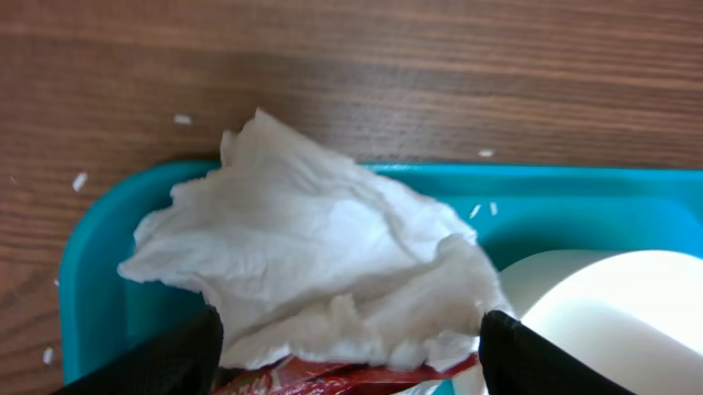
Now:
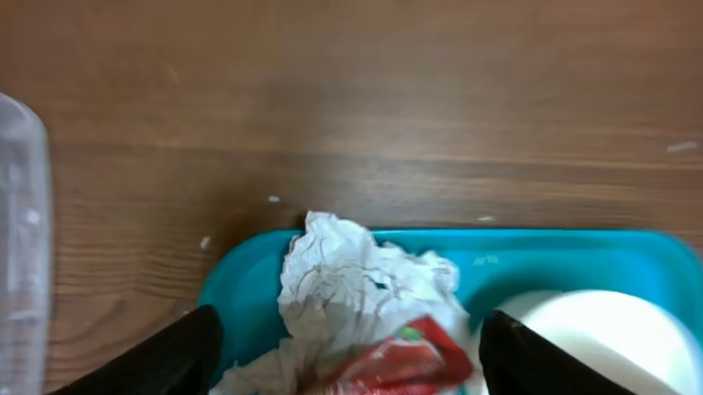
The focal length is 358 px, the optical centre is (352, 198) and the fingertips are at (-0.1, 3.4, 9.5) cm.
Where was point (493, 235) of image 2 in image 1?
[496, 174]
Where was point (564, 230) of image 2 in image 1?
[596, 168]
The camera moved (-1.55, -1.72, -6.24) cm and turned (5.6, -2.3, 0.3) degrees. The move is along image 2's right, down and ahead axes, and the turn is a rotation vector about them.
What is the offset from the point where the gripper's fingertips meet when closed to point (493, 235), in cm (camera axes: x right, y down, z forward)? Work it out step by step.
In image 1: (496, 174)
Lens distortion: small
Without the rotation = (496, 174) rotated by (-5.6, 2.3, -0.3) degrees = (513, 208)
Disparity in y = 208 - 235 = -27 px
Pixels from centre = 208 - 198 = 10 px
Depth = (focal length * move down - pixels from centre * move ahead) / disparity = (358 * (-1.72) - 10 * (-6.24)) / (-27) = (-615.76 - (-62.4)) / (-27) = -553.36 / (-27) = 20.5 cm
Right of the camera = (x - centre x) * depth / focal length = (493 - 352) * 20.5 / 358 = 8.1 cm
Down from the camera = (y - centre y) * depth / focal length = (235 - 198) * 20.5 / 358 = 2.1 cm
Offset = (right, down, depth) - fingertips = (8.1, 2.1, 20.5) - (-0.1, 3.4, 9.5) = (8.2, -1.3, 11.0) cm
Between the fingers? no
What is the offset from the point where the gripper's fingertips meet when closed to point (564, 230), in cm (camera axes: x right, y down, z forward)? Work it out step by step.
In image 1: (596, 168)
Lens distortion: small
Without the rotation = (596, 168) rotated by (-5.6, 2.3, -0.3) degrees = (617, 201)
Disparity in x = 617 - 564 = 53 px
Pixels from centre = 617 - 352 = 265 px
Depth = (focal length * move right - pixels from centre * move ahead) / disparity = (358 * (-1.55) - 265 * (-6.24)) / 53 = (-554.9 - (-1653.6)) / 53 = 1098.7 / 53 = 20.7 cm
Right of the camera = (x - centre x) * depth / focal length = (564 - 352) * 20.7 / 358 = 12.3 cm
Down from the camera = (y - centre y) * depth / focal length = (230 - 198) * 20.7 / 358 = 1.9 cm
Offset = (right, down, depth) - fingertips = (12.3, 1.9, 20.7) - (-0.1, 3.4, 9.5) = (12.4, -1.5, 11.2) cm
Between the fingers? no
